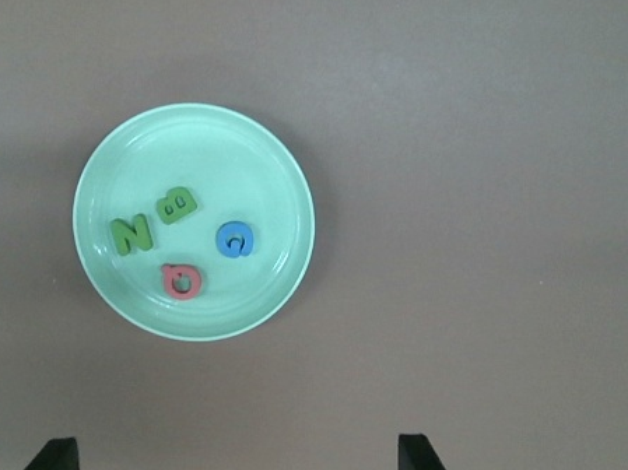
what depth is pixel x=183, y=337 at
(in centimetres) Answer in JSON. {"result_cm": 45.8}
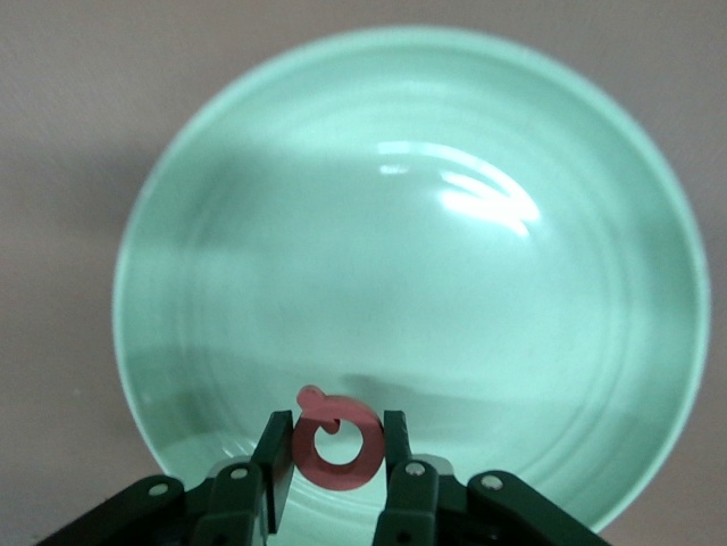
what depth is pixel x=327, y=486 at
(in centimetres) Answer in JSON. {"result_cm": 14.7}
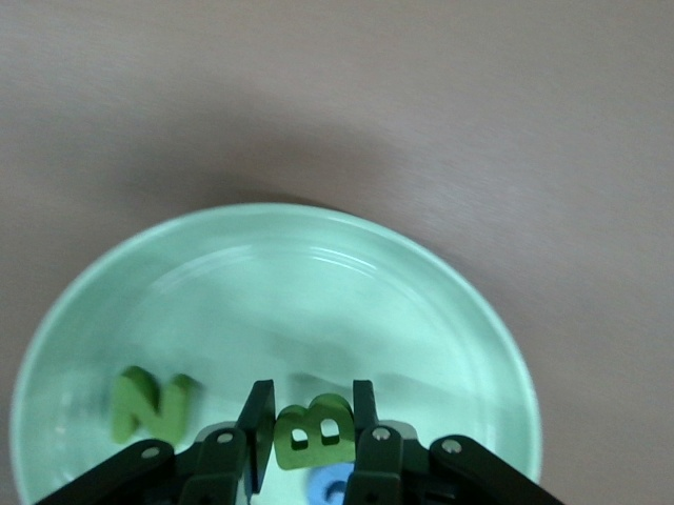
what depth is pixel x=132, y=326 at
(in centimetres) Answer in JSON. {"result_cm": 16.2}
